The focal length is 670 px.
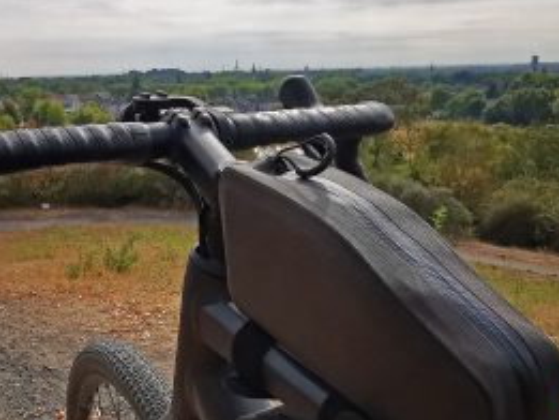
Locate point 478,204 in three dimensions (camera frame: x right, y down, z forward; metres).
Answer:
(9.56, -0.25, 35.51)

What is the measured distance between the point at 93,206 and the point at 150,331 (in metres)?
21.4

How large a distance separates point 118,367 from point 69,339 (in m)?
5.18

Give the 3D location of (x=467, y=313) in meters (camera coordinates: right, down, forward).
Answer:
(0.20, 0.11, 0.77)

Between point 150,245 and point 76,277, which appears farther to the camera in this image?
point 150,245

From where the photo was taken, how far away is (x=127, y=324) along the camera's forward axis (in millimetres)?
7506

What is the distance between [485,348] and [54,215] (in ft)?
86.9

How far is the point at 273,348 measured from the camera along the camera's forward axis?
1094 millimetres

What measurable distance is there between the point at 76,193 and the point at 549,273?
1829cm

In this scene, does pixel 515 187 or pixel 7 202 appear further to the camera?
pixel 515 187

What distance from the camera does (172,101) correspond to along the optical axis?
1.55 m

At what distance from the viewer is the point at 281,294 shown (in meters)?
0.94

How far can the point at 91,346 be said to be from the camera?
2197 millimetres

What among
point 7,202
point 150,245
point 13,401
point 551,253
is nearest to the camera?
point 13,401

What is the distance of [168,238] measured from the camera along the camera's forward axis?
18.7 metres

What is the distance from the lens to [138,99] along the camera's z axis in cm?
154

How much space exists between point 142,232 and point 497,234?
1946cm

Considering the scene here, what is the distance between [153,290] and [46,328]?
269 cm

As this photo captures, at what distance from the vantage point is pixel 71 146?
1.29m

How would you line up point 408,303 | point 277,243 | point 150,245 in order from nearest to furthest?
point 408,303 < point 277,243 < point 150,245

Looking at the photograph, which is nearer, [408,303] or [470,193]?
[408,303]

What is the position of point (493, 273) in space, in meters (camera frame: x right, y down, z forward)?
(6.10, 1.86, 21.12)

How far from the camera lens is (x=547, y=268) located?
87.1ft
